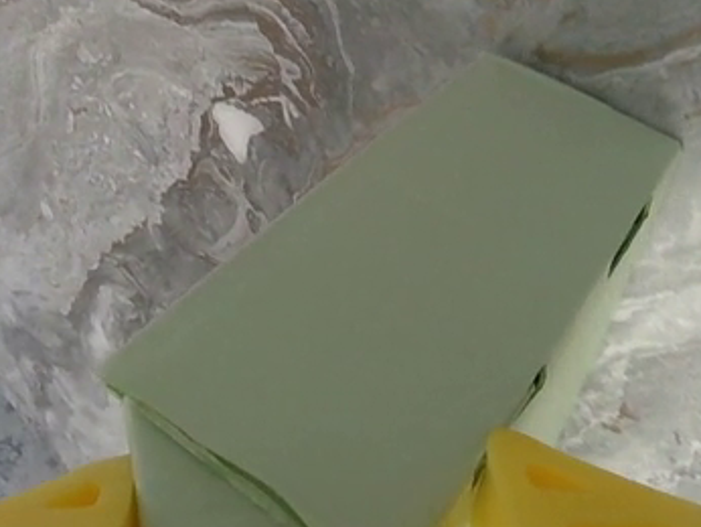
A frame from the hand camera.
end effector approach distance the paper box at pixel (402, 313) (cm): 1.6
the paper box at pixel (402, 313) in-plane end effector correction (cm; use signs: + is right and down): 1.2, -1.4
